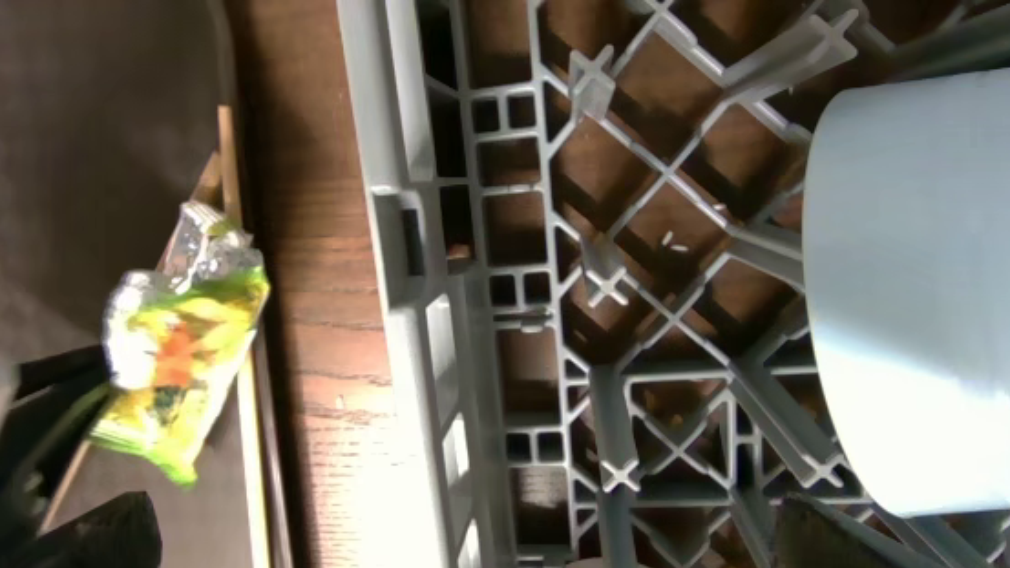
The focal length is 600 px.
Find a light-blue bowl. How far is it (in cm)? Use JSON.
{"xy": [952, 274], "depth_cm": 11.9}
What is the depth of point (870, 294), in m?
0.125
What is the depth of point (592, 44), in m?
0.221
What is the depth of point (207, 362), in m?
0.247
